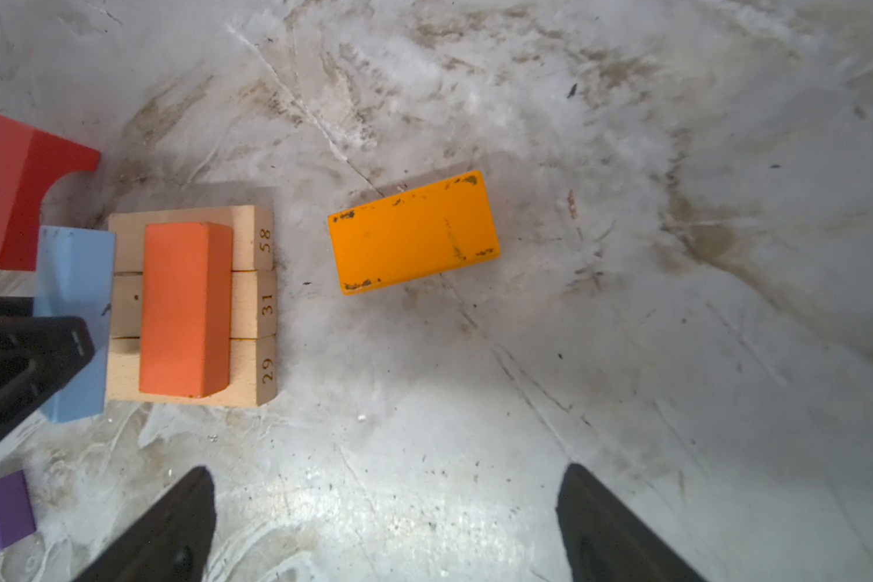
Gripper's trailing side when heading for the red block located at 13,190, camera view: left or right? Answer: right
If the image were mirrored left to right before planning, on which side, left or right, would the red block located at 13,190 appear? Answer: right
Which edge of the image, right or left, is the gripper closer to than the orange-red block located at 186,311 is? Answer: right
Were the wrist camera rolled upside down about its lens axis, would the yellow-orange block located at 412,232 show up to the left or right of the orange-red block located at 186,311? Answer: left
